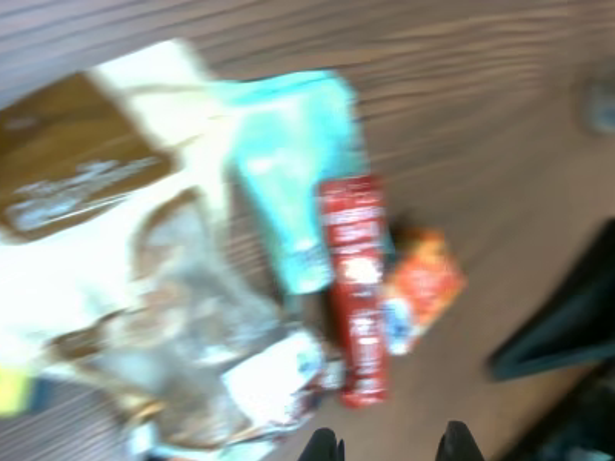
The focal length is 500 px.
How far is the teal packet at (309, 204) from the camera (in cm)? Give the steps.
True size ≈ 11.6 cm
Opposite edges: (283, 76), (326, 285)
Size in pixels = sqrt((326 - 283)^2 + (285 - 76)^2) = 213 px
Distance from the camera = focal length * true size / size in pixels = 500 * 11.6 / 213 = 27.2 cm
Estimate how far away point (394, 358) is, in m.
0.361
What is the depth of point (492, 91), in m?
0.388
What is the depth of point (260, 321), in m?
0.258
